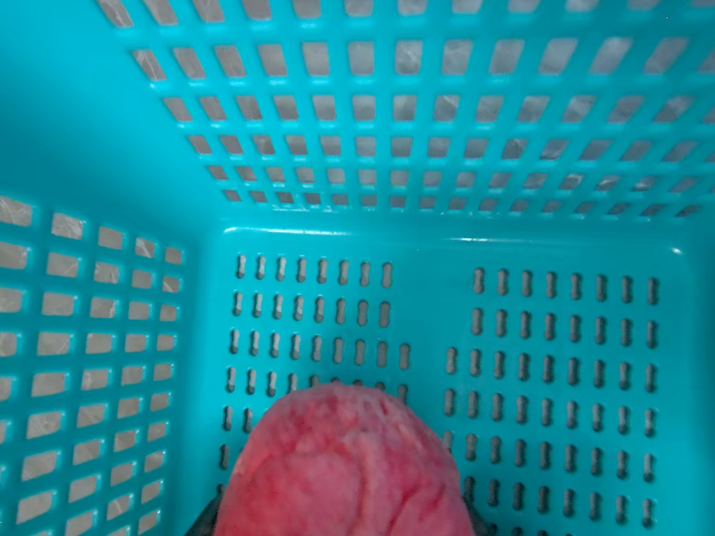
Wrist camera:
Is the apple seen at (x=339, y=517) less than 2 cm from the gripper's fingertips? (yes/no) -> No.
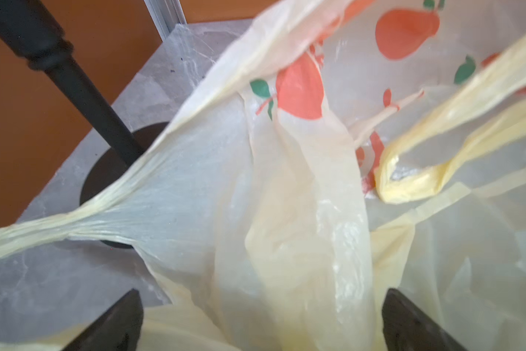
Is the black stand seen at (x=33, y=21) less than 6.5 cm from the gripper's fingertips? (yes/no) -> No.
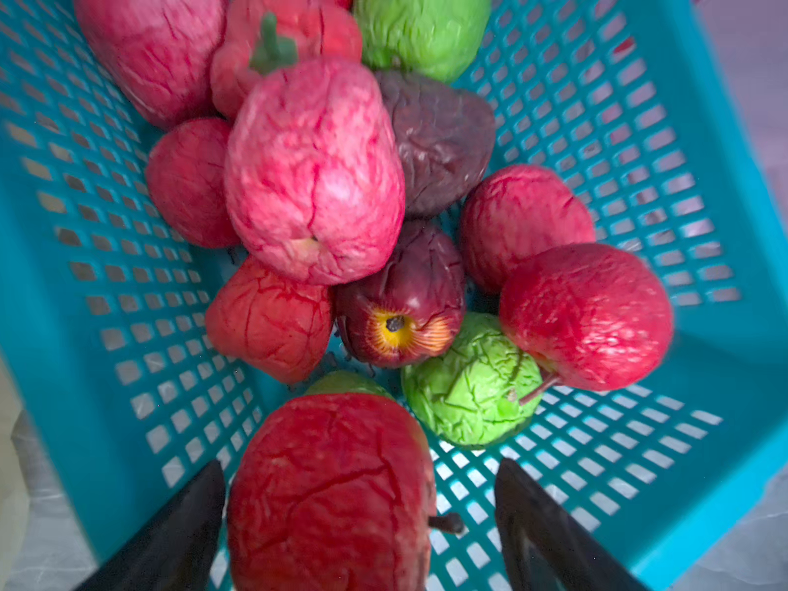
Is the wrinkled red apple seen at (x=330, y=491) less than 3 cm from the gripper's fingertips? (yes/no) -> Yes.
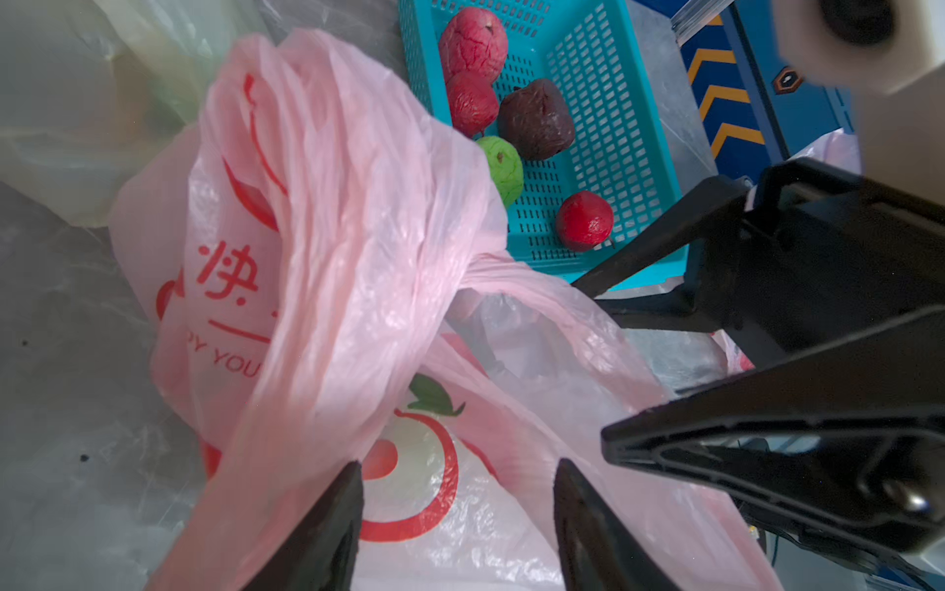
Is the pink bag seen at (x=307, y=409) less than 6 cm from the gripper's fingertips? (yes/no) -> Yes.
